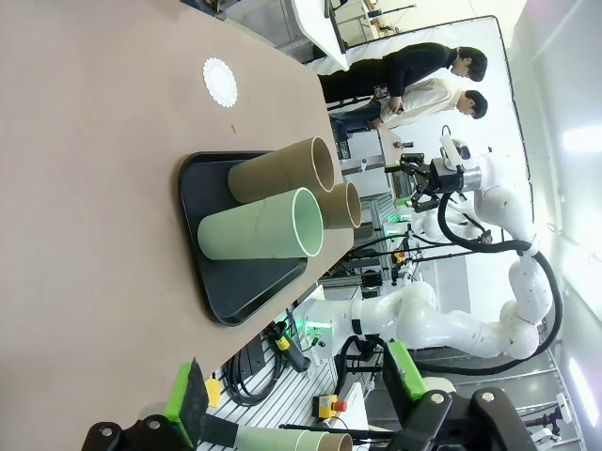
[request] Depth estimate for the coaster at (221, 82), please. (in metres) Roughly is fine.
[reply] I'd estimate 0.55 m.
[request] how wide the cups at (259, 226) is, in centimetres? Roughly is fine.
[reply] Somewhere near 7 cm.
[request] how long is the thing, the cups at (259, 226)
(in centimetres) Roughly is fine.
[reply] Around 17 cm, longest side.
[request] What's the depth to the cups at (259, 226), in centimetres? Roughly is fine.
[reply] The camera is 41 cm from the cups at (259, 226).
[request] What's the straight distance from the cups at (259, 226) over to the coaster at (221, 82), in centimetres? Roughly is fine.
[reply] Just about 30 cm.
